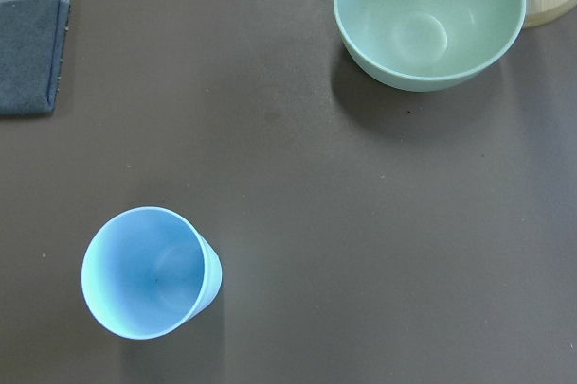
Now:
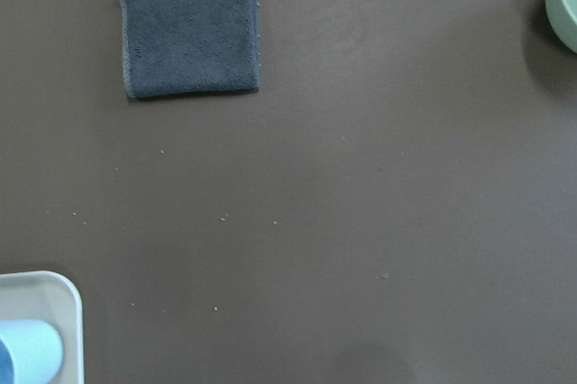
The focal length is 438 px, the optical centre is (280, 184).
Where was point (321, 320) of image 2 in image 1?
[71, 367]
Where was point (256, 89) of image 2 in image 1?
[49, 113]
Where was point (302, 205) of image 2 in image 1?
[74, 237]
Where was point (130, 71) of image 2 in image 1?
out of view
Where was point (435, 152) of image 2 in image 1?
[222, 184]
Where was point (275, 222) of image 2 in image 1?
[42, 254]
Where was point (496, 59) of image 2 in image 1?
[301, 85]
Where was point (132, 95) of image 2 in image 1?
out of view
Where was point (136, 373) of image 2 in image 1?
out of view
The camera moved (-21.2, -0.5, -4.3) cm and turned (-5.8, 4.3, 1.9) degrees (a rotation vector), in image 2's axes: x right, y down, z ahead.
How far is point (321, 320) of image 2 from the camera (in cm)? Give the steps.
Match in image 1: (71, 367)
Lens distortion: small
With the camera's turn undone = (71, 367) rotated by (5.8, -4.3, -1.9) degrees = (44, 330)
Parallax in x = 44 - 321 = -277 px
Pixels from centre = 44 - 280 = -236 px
Depth = (focal length * move right - pixels from centre * move ahead) / parallax = (438 * (-21.2) - (-236) * (-4.3)) / (-277) = (-9285.6 - 1014.8) / (-277) = -10300.4 / (-277) = 37.2 cm
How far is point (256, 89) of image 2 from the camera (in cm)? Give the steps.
Match in image 1: (49, 113)
Lens distortion: small
With the camera's turn undone = (49, 113) rotated by (5.8, -4.3, -1.9) degrees = (-4, 71)
Parallax in x = -4 - 256 = -260 px
Pixels from centre = -4 - 280 = -284 px
Depth = (focal length * move right - pixels from centre * move ahead) / parallax = (438 * (-21.2) - (-284) * (-4.3)) / (-260) = (-9285.6 - 1221.2) / (-260) = -10506.8 / (-260) = 40.4 cm
